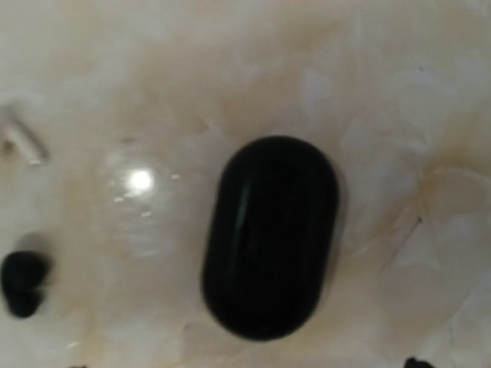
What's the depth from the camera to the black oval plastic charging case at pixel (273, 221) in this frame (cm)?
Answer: 12.2
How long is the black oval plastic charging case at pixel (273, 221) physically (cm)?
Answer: 6.6
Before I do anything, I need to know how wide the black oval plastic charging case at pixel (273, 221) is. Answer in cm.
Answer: 3.9
